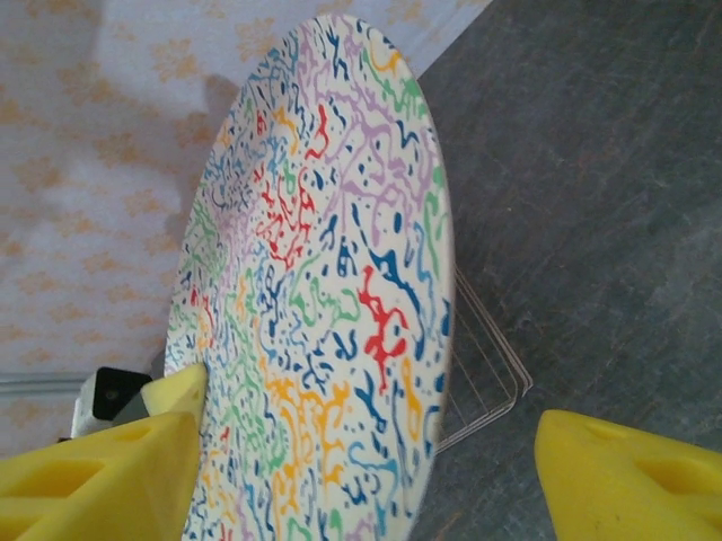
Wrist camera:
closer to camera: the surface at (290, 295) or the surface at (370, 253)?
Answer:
surface at (370, 253)
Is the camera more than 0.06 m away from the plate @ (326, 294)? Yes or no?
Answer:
yes
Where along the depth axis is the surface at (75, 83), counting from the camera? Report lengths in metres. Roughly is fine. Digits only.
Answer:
0.47
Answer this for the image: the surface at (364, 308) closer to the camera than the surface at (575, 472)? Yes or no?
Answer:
no
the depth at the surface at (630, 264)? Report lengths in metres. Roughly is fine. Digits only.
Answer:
0.42
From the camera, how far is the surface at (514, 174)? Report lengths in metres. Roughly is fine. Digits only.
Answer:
0.51
